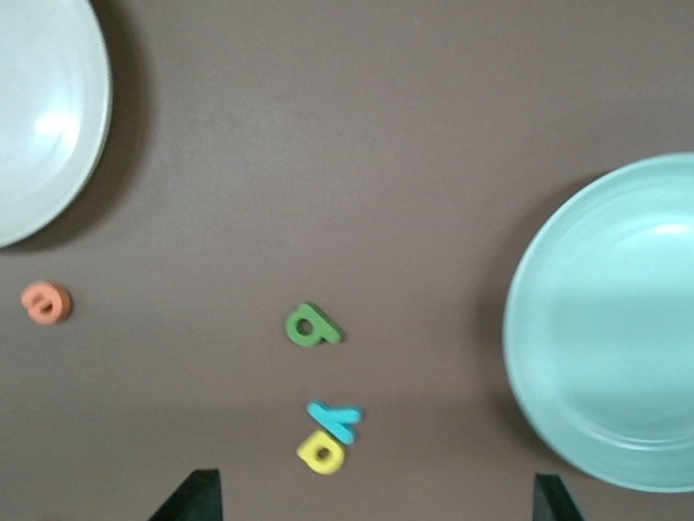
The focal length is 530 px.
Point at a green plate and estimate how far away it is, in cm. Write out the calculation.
Location: (680, 322)
Edge pixels: (678, 154), (678, 491)
Span in pixels = 491 − 154 = 337 px
True span ≈ 19.9 cm
Depth = focal length × true span / span in pixels = 530 × 19.9 / 337 = 31.3 cm
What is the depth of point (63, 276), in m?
0.343
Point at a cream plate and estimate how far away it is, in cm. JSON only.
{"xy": [22, 98], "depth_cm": 32.5}
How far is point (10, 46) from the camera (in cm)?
32.1
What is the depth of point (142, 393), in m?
0.351
